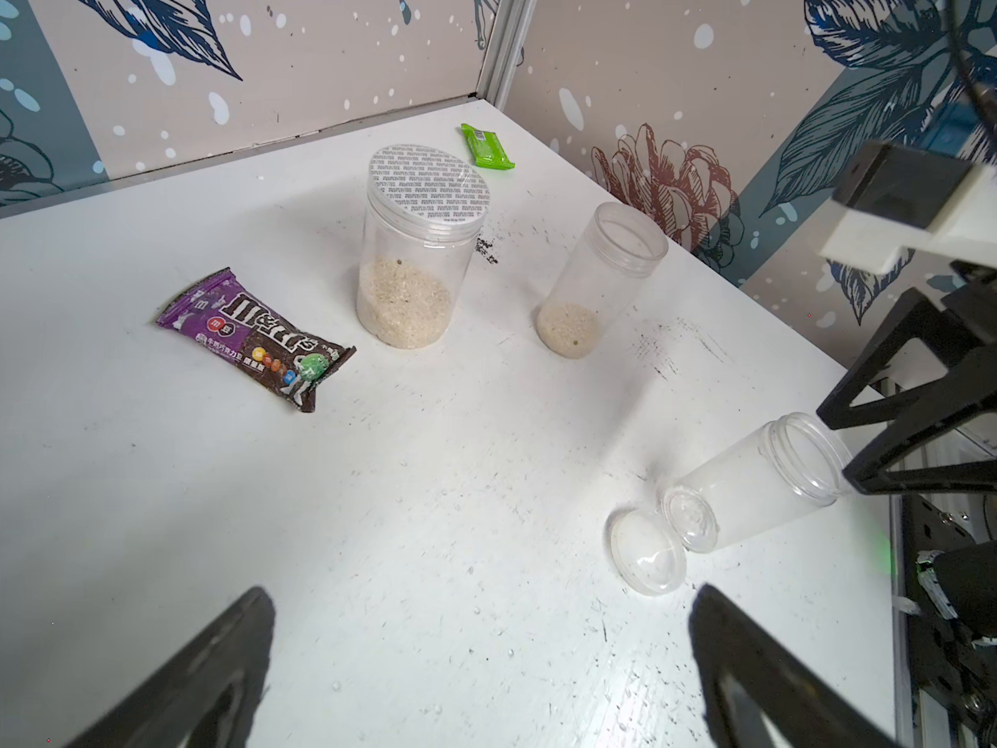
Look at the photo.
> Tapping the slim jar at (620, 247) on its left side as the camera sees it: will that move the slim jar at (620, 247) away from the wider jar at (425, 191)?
Yes.
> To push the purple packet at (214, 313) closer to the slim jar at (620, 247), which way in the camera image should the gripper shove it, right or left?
Right.
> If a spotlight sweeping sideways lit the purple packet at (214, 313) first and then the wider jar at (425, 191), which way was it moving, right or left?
Right.
